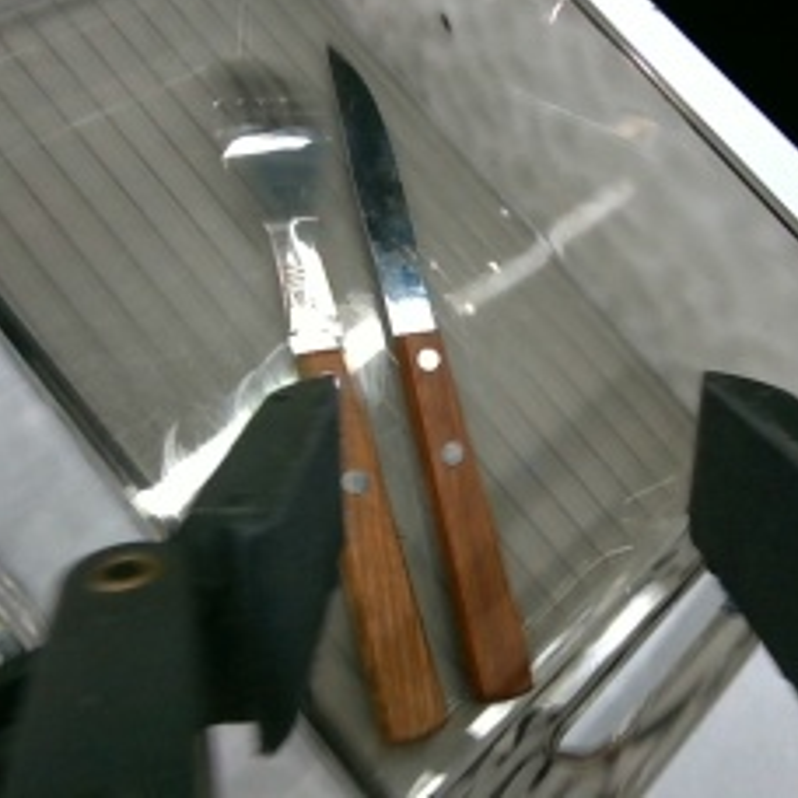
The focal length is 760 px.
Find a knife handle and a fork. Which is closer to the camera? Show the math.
Knife handle: at (491, 628), depth ≈ 19.5 cm
Fork: at (274, 145), depth ≈ 23.8 cm
Comparison: 19.5 < 23.8
Closer to the camera: knife handle
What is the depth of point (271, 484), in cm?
7.7
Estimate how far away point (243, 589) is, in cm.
6.8
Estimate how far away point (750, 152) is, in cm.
30.2
